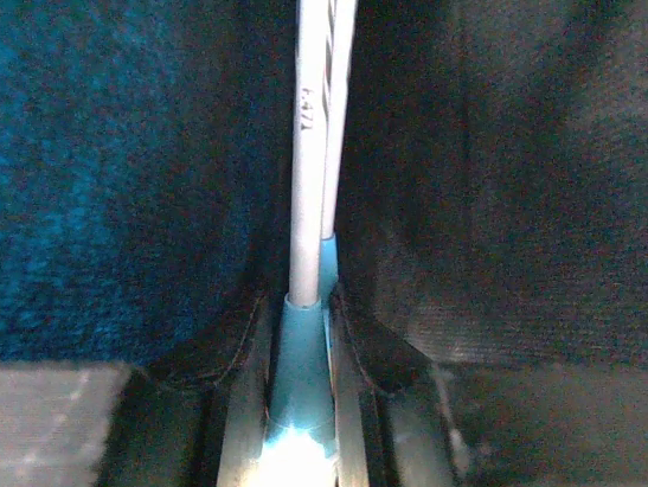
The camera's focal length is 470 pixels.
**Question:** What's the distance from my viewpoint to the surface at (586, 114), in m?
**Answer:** That's 0.110 meters.

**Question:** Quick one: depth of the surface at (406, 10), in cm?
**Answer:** 14.2 centimeters or so.

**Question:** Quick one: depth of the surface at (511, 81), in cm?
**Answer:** Around 12.2 centimeters.

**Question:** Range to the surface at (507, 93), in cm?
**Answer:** Somewhere near 12.4 centimeters.

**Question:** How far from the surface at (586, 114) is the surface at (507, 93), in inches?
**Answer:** I'd say 0.8 inches.

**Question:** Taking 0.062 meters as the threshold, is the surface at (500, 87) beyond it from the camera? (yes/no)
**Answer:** Yes.

